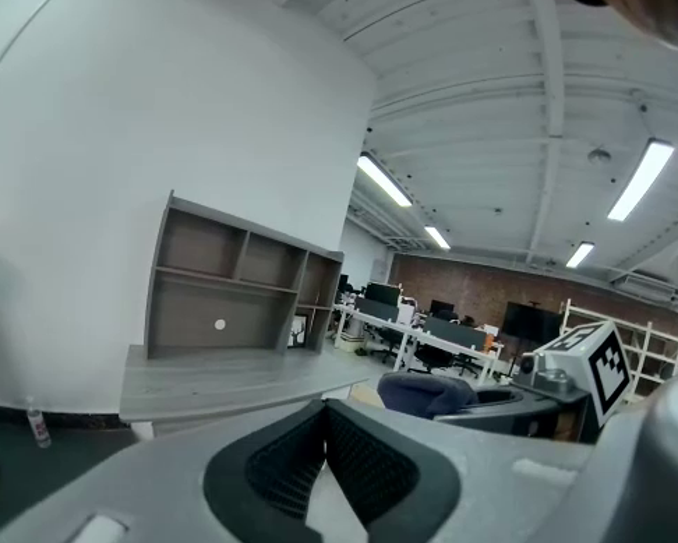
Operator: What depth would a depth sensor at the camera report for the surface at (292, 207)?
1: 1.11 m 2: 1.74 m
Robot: 1
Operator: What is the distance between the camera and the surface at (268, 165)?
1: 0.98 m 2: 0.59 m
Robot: 1
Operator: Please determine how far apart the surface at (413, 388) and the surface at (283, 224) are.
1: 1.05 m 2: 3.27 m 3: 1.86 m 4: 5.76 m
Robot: 1
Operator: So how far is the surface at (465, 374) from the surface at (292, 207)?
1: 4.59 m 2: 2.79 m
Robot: 1
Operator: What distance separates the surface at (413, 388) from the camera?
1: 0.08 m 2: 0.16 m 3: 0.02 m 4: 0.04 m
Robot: 2
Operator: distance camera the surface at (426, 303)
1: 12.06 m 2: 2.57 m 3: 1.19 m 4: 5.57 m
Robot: 4
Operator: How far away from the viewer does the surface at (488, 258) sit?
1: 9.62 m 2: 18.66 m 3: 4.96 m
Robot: 3
